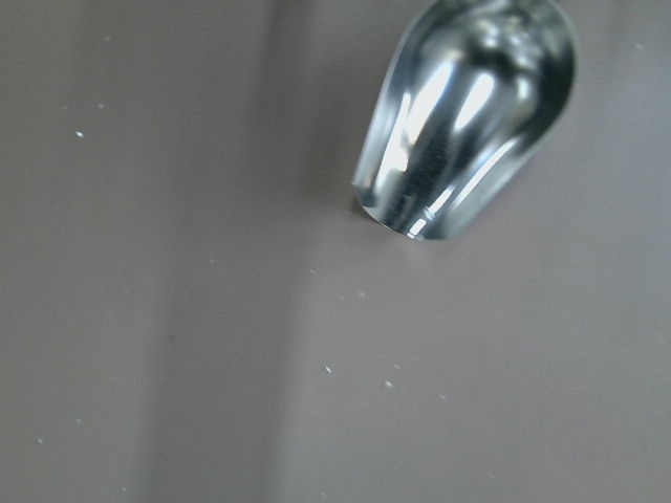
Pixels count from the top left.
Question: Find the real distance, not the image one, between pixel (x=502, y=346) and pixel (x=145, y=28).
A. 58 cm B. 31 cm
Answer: B

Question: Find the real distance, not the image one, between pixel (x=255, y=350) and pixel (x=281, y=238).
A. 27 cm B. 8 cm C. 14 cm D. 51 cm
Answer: B

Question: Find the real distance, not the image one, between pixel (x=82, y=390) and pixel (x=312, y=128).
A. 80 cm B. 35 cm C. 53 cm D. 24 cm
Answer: D

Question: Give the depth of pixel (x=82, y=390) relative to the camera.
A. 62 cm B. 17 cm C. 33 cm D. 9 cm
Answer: C

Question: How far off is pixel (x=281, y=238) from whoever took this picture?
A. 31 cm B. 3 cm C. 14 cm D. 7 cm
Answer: A

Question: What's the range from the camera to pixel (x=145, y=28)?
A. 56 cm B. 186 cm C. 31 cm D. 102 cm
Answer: C

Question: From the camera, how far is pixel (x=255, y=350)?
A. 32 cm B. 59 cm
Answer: A

